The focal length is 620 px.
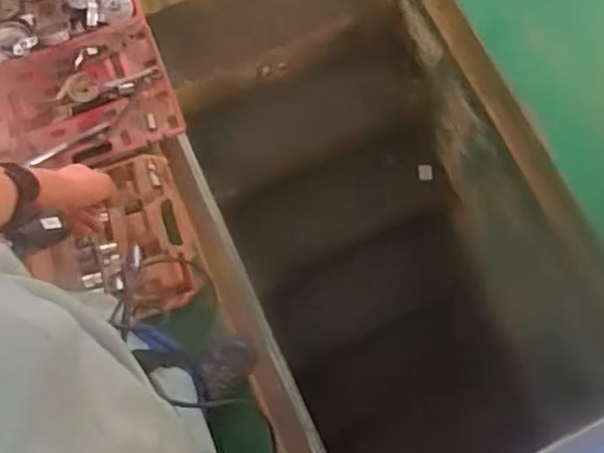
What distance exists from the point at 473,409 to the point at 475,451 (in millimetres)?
147

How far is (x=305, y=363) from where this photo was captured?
2543mm

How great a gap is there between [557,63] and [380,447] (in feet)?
5.177

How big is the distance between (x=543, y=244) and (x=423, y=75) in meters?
0.653

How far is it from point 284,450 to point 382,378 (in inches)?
46.02

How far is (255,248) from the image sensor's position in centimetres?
226.4

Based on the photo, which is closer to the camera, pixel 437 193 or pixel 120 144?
pixel 120 144

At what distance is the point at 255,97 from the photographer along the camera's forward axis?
2.097 meters

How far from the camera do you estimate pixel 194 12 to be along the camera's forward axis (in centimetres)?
189.0

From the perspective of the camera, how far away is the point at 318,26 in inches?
75.81

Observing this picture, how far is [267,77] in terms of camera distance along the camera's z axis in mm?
1992

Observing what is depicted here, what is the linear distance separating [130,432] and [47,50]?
4.527 ft

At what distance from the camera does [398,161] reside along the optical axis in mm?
2270

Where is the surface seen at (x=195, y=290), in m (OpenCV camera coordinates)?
(-0.253, 0.149, 1.487)

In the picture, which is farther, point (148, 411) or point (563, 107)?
point (563, 107)

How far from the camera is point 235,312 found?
4.876 ft

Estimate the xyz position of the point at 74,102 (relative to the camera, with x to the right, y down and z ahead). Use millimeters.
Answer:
(-590, -323, 1589)

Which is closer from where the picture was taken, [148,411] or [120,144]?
[148,411]

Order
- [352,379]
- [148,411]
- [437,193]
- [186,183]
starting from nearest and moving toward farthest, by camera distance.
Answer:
[148,411], [186,183], [437,193], [352,379]

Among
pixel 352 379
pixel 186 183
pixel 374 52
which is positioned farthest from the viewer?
pixel 352 379

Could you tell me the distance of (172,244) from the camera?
150.7 centimetres

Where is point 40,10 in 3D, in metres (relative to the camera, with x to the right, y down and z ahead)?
(-0.717, -0.594, 1.665)

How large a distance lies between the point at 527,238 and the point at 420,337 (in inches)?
24.30
